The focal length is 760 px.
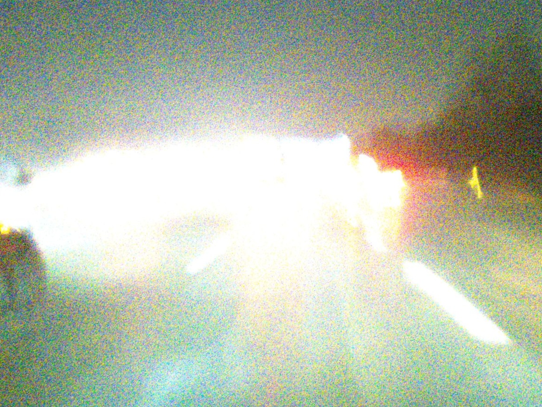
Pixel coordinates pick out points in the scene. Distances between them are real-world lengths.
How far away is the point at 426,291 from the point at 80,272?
5480 mm

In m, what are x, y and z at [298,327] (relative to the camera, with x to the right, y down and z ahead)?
(0.29, 1.22, 7.92)

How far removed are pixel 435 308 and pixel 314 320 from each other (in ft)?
5.30

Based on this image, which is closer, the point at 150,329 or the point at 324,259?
the point at 150,329

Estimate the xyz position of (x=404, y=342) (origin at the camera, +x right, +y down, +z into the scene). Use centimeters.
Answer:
(126, 125, 712)

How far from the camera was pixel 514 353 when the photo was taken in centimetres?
671

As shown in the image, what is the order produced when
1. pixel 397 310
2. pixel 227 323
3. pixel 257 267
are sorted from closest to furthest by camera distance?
1. pixel 227 323
2. pixel 397 310
3. pixel 257 267

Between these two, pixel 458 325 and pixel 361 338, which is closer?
pixel 361 338

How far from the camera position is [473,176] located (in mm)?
59487

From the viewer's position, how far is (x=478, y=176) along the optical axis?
59403 millimetres

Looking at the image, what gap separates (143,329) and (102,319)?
73cm

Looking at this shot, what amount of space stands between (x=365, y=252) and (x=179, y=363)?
9.39 meters

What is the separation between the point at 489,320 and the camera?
321 inches

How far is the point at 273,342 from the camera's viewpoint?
23.6 ft

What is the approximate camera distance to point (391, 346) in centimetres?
699

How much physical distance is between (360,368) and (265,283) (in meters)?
4.62

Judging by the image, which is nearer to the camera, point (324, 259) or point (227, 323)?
point (227, 323)

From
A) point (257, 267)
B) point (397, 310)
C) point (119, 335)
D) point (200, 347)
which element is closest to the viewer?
point (200, 347)

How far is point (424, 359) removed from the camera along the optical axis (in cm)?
645

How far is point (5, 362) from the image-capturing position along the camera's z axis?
6.53 meters

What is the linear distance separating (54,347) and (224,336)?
61.0 inches

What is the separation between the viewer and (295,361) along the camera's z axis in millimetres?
6537

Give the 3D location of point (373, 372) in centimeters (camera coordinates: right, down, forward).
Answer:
(84, 131, 617)
